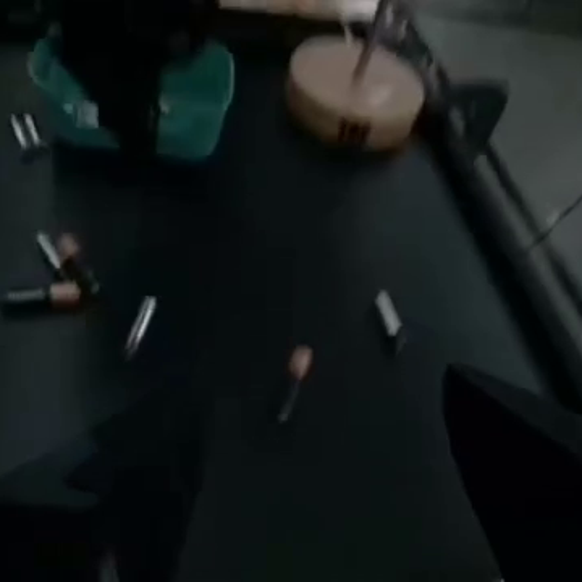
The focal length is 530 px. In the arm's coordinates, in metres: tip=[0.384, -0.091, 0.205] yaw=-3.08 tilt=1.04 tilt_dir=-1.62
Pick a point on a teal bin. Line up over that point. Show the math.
Teal bin: pixel (199, 80)
Spot straight below the gripper: (221, 575)
Error right in the picture ≈ -0.048 m
Error up in the picture ≈ 0.396 m
Picture right, in the arm's axes = (cos(yaw), sin(yaw)) = (cos(-3.08), sin(-3.08)) = (-0.998, -0.062)
Picture up, in the arm's axes = (-sin(yaw), cos(yaw)) = (0.062, -0.998)
Move = error right × picture right + error up × picture up = -0.048 × (-0.998, -0.062) + 0.396 × (0.062, -0.998) = (0.072, -0.392) m
Goal = tip + move = (0.384, -0.091) + (0.072, -0.392) = (0.456, -0.483) m
Distance to move = √(0.072² + (-0.392)²) = 0.399 m
Lined up before moving (within 0.02 m)? 0.399 ≥ 0.02, so no
